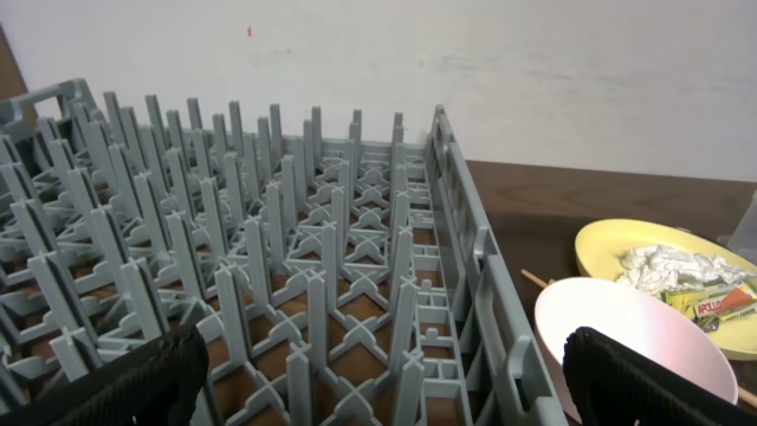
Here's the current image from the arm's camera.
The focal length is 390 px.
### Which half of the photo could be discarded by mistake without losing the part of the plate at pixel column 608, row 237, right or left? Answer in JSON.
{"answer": "left"}

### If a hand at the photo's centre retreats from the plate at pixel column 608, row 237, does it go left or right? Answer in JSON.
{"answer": "left"}

